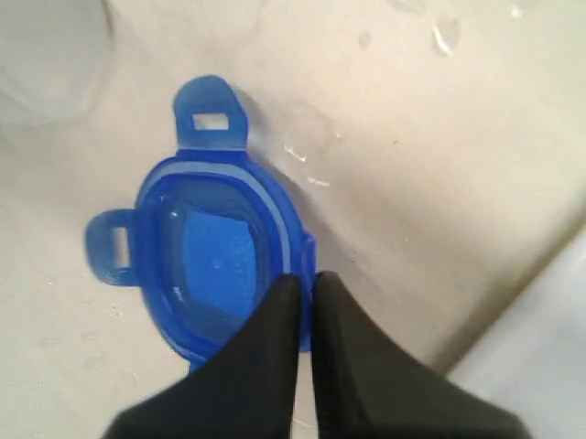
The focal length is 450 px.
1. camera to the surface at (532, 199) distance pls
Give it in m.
0.148m
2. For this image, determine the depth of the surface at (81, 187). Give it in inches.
7.8in
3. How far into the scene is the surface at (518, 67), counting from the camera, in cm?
14.2cm
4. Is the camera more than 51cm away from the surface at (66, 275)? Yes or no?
no
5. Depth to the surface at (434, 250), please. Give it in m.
0.160m
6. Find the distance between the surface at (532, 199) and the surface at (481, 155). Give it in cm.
2.2cm
